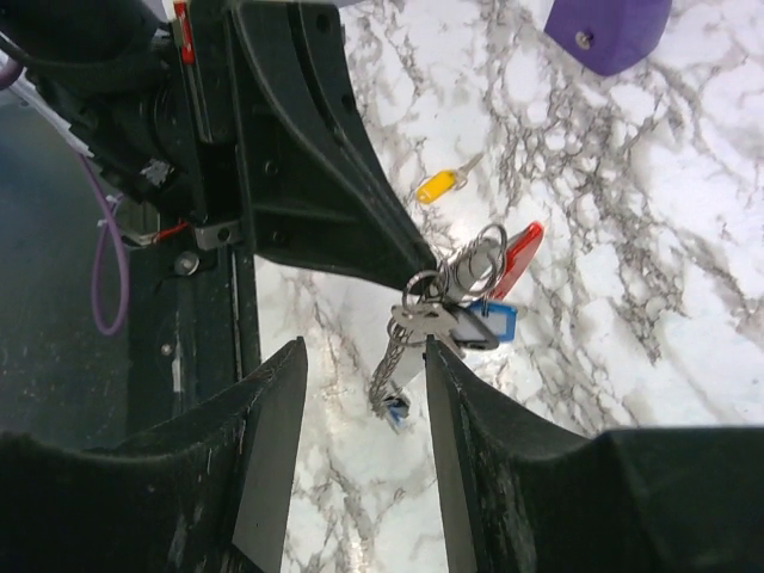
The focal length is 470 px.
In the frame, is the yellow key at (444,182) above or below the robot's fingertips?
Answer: above
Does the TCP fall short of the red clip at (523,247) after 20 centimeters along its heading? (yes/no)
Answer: no
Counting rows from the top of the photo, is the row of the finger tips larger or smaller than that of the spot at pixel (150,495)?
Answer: smaller
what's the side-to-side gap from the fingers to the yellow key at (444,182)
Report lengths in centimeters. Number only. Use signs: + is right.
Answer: +7.5
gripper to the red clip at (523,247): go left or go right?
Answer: right
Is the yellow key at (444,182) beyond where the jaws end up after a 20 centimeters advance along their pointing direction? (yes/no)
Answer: yes
